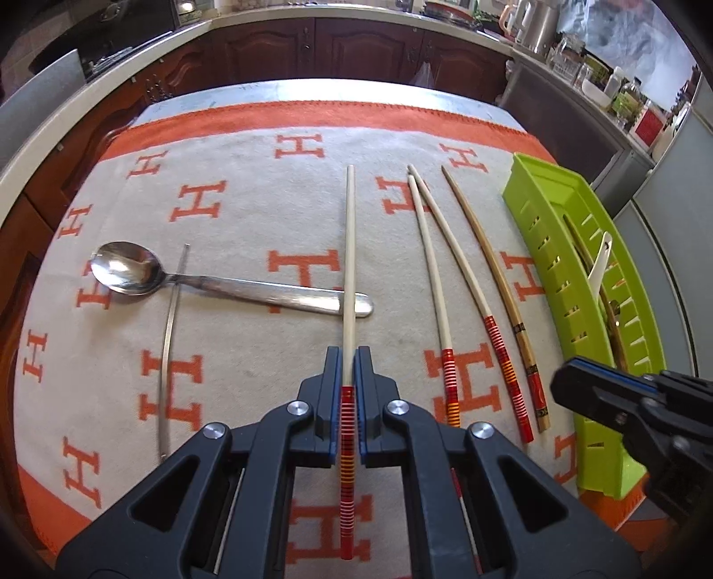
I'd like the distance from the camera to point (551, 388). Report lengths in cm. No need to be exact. 9 cm.
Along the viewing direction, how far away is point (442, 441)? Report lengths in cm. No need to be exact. 6 cm.
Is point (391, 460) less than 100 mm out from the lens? Yes.
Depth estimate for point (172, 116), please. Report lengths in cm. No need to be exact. 27 cm.
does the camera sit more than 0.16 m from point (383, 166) Yes.
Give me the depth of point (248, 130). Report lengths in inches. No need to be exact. 10 in.
